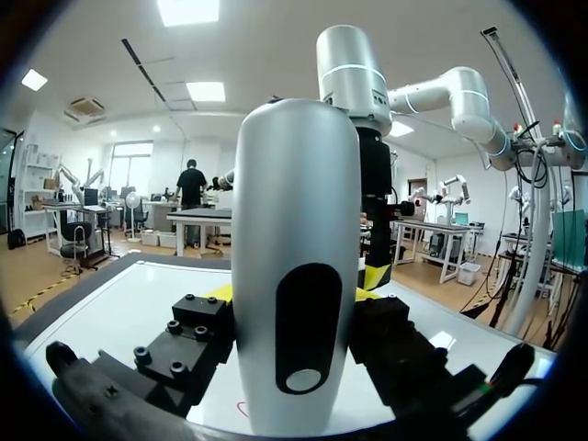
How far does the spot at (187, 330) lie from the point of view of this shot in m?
0.06 meters.
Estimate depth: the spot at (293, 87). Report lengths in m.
2.43 meters.
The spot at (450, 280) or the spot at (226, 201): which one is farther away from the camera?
The spot at (226, 201).
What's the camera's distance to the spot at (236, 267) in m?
0.08 meters.
